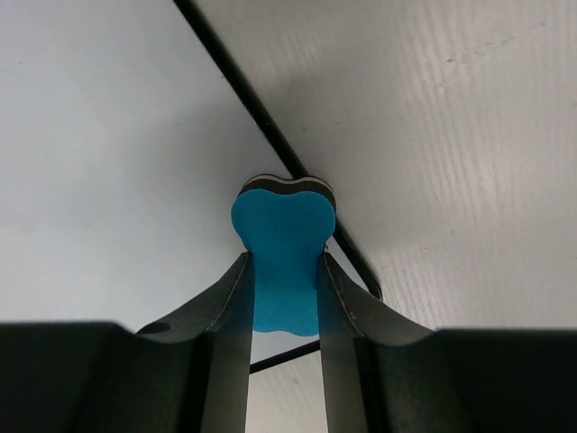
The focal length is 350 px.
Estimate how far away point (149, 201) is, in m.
0.170
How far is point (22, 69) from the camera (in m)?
0.152
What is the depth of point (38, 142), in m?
0.166
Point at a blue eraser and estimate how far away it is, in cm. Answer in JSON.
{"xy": [283, 218], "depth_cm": 13.8}
